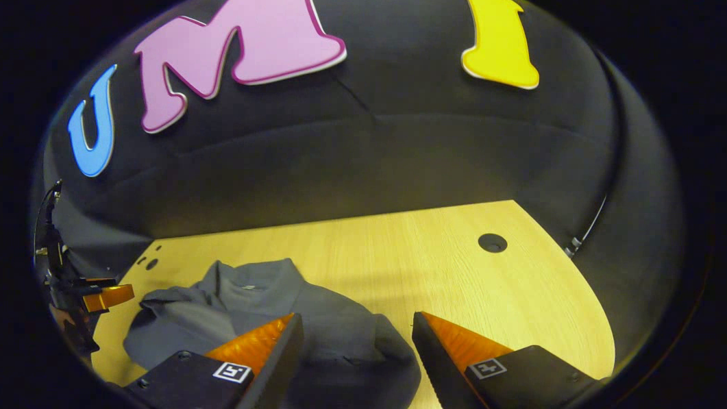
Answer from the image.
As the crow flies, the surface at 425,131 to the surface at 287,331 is 13.3 inches.
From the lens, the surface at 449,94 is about 10.8 inches away.
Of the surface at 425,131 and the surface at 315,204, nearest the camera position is the surface at 425,131.
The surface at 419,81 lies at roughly 10.1 inches from the camera.
